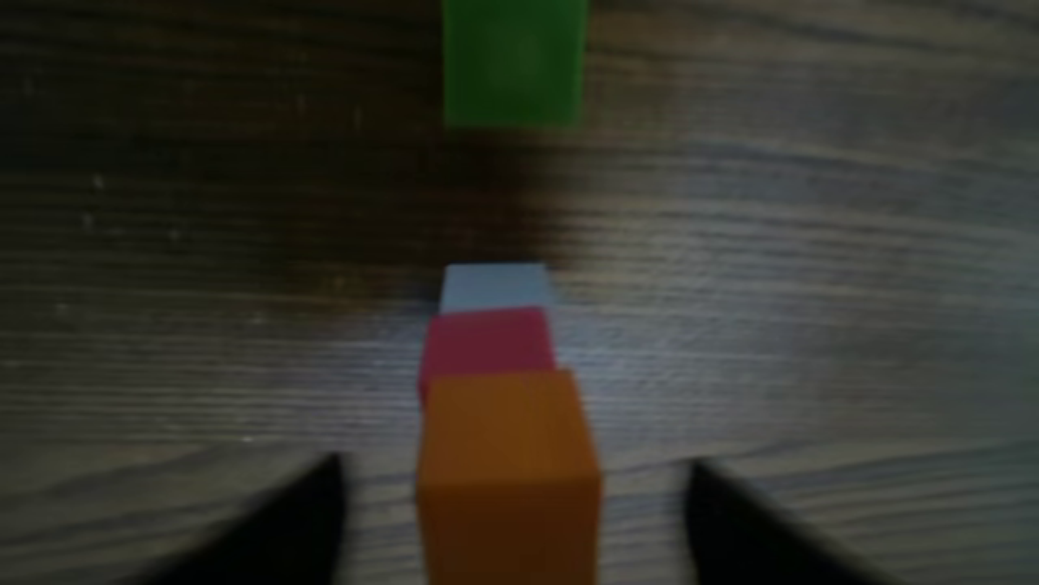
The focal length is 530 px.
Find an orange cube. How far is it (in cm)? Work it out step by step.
Pixel: (504, 439)
Edges: (418, 477), (599, 477)
Apparent span = 599 − 418 = 181 px
Physical span ≈ 2.5 cm
Distance = focal length × physical span ÷ apparent span = 530 × 2.5 ÷ 181 = 7.3 cm
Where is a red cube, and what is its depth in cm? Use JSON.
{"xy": [486, 345], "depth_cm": 10.3}
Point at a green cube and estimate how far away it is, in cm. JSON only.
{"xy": [513, 62], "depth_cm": 9.7}
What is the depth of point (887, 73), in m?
0.126
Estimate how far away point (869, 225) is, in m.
0.142
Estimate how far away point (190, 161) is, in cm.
12.5
